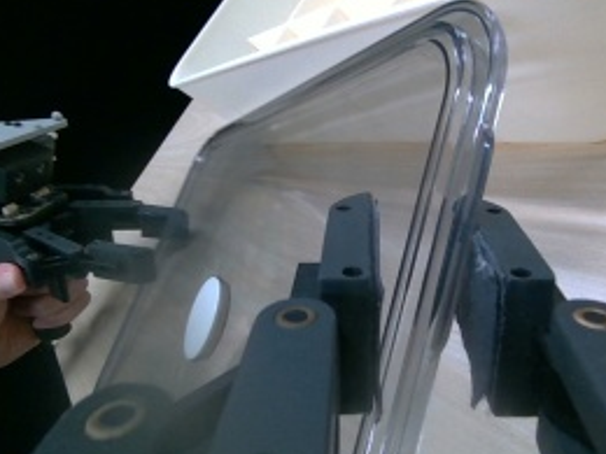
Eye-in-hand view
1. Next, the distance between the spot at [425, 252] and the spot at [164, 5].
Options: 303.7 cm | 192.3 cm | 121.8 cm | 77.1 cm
121.8 cm
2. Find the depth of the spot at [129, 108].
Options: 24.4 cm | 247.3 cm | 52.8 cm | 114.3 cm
114.3 cm
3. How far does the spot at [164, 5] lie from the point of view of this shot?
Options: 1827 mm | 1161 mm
1161 mm
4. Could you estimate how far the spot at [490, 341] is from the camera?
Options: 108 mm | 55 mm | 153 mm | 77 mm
77 mm
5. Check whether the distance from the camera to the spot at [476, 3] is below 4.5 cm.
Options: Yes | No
No
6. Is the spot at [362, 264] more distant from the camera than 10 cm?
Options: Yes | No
No
